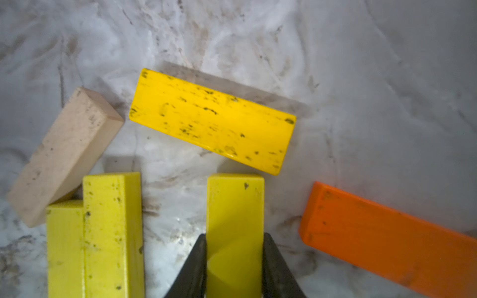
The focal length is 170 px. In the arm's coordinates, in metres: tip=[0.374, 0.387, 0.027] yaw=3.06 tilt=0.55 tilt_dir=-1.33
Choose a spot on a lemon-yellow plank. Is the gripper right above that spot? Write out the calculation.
Lemon-yellow plank: pixel (235, 203)
Going straight down, the gripper lands at: (236, 243)
Gap right in the picture: about 0.002 m
Gap up in the picture: about 0.024 m
Picture right, in the arm's axes = (cos(yaw), sin(yaw)) = (cos(3.06), sin(3.06)) = (-0.997, 0.082)
Picture up, in the arm's axes = (-sin(yaw), cos(yaw)) = (-0.082, -0.997)
Move = gap right * picture right + gap up * picture up = 0.002 * (-0.997, 0.082) + 0.024 * (-0.082, -0.997) = (-0.004, -0.024) m
New position = tip + move = (0.374, 0.387) + (-0.004, -0.024) = (0.370, 0.363) m
Distance to move = sqrt((-0.004)^2 + (-0.024)^2) = 0.024 m
Lined up (within 0.02 m)? 0.024 >= 0.02, so no
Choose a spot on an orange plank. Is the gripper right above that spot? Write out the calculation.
Orange plank: pixel (387, 239)
Going straight down, the gripper lands at: (236, 243)
Gap right in the picture: about 0.071 m
Gap up in the picture: about 0.011 m
Picture right, in the arm's axes = (cos(yaw), sin(yaw)) = (cos(3.06), sin(3.06)) = (-0.997, 0.082)
Picture up, in the arm's axes = (-sin(yaw), cos(yaw)) = (-0.082, -0.997)
Move = gap right * picture right + gap up * picture up = 0.071 * (-0.997, 0.082) + 0.011 * (-0.082, -0.997) = (-0.072, -0.005) m
New position = tip + move = (0.374, 0.387) + (-0.072, -0.005) = (0.302, 0.382) m
Distance to move = sqrt((-0.072)^2 + (-0.005)^2) = 0.072 m
Lined up (within 0.02 m)? 0.072 >= 0.02, so no
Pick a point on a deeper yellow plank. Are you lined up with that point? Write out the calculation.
Deeper yellow plank: pixel (213, 121)
Going straight down, the gripper lands at: (236, 243)
Gap right in the picture: about -0.010 m
Gap up in the picture: about 0.063 m
Picture right, in the arm's axes = (cos(yaw), sin(yaw)) = (cos(3.06), sin(3.06)) = (-0.997, 0.082)
Picture up, in the arm's axes = (-sin(yaw), cos(yaw)) = (-0.082, -0.997)
Move = gap right * picture right + gap up * picture up = -0.010 * (-0.997, 0.082) + 0.063 * (-0.082, -0.997) = (0.005, -0.064) m
New position = tip + move = (0.374, 0.387) + (0.005, -0.064) = (0.379, 0.323) m
Distance to move = sqrt(0.005^2 + (-0.064)^2) = 0.064 m
Lined up (within 0.02 m)? 0.064 >= 0.02, so no
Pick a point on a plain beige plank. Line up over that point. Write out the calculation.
Plain beige plank: pixel (64, 154)
Going straight down, the gripper lands at: (236, 243)
Gap right in the picture: about -0.110 m
Gap up in the picture: about 0.047 m
Picture right, in the arm's axes = (cos(yaw), sin(yaw)) = (cos(3.06), sin(3.06)) = (-0.997, 0.082)
Picture up, in the arm's axes = (-sin(yaw), cos(yaw)) = (-0.082, -0.997)
Move = gap right * picture right + gap up * picture up = -0.110 * (-0.997, 0.082) + 0.047 * (-0.082, -0.997) = (0.106, -0.056) m
New position = tip + move = (0.374, 0.387) + (0.106, -0.056) = (0.480, 0.331) m
Distance to move = sqrt(0.106^2 + (-0.056)^2) = 0.120 m
Lined up already (within 0.02 m)? 0.120 >= 0.02, so no
